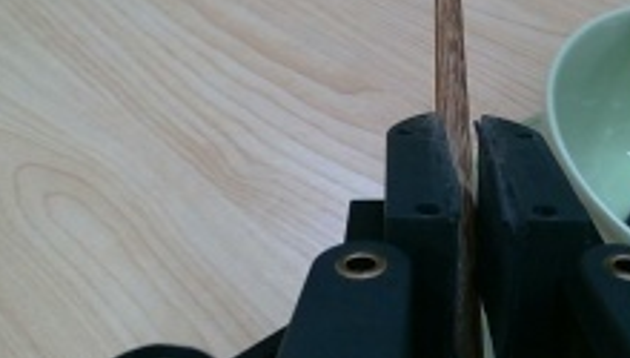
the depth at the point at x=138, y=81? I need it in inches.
About 11.7 in.
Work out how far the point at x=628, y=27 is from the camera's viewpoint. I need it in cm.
About 19.9 cm.
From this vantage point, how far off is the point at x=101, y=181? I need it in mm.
About 260 mm.
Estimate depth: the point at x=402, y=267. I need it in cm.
About 7.1 cm.
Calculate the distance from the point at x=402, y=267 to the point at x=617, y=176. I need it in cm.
About 18.3 cm.
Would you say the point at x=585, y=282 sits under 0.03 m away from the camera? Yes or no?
No.
